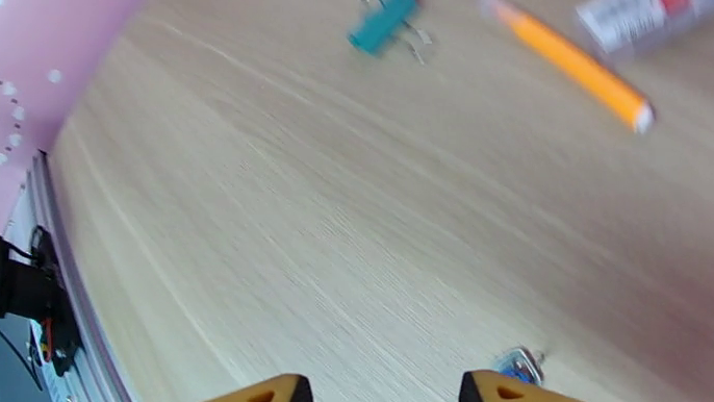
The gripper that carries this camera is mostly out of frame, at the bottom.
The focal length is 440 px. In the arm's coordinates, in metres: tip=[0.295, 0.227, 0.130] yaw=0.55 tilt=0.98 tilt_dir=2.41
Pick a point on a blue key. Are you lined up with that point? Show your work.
Blue key: at (519, 360)
Spot straight below the gripper: (482, 378)
Error right in the image ≈ 0.019 m
Error up in the image ≈ 0.007 m
Image right, in the arm's axes = (cos(yaw), sin(yaw)) = (cos(0.55), sin(0.55)) = (0.853, 0.523)
Image up, in the arm's axes = (-sin(yaw), cos(yaw)) = (-0.523, 0.853)
Move = error right · image right + error up · image up = 0.019 · (0.853, 0.523) + 0.007 · (-0.523, 0.853) = (0.013, 0.016) m
Goal = tip + move = (0.295, 0.227) + (0.013, 0.016) = (0.308, 0.243) m
Length of the move = √(0.013² + 0.016²) = 0.021 m
Lined up (within 0.02 m)? 0.021 ≥ 0.02, so no
